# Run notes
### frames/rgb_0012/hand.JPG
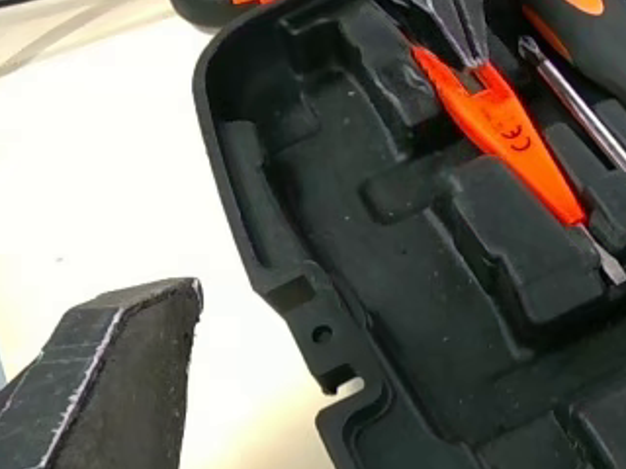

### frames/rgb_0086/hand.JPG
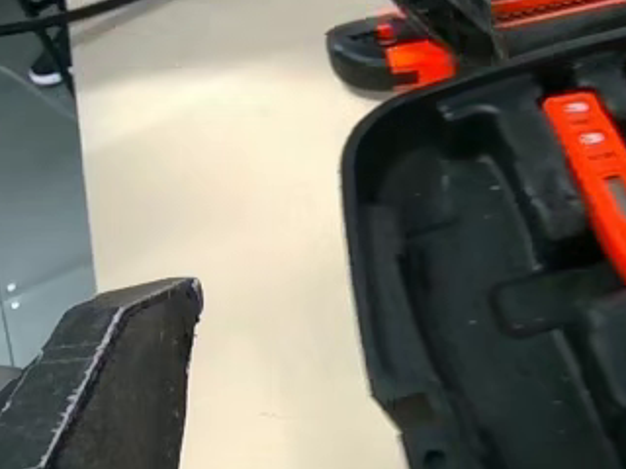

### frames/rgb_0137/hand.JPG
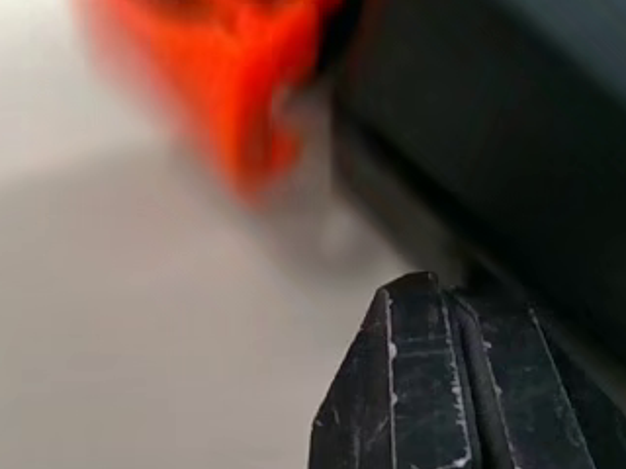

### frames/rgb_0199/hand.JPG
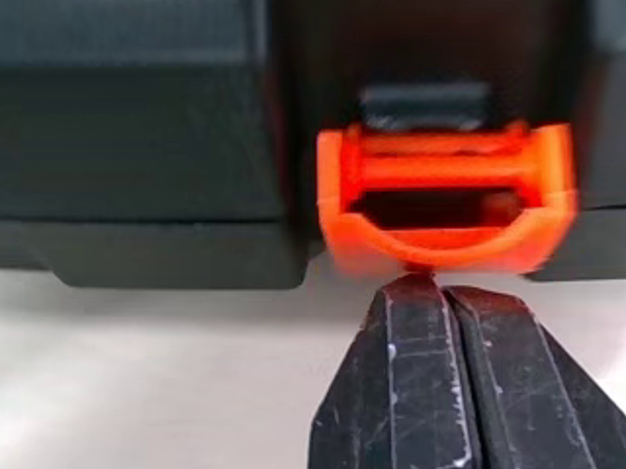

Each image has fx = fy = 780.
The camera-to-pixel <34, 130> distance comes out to 84 millimetres.
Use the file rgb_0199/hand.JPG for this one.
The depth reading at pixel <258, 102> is 80 millimetres.
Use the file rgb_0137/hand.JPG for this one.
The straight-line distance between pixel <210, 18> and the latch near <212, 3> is 2 millimetres.
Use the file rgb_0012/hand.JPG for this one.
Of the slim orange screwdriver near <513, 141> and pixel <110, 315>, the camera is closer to pixel <110, 315>.
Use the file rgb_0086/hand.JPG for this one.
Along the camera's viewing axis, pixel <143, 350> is 80 millimetres out.
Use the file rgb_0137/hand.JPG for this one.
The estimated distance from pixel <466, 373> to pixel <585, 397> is 11 millimetres.
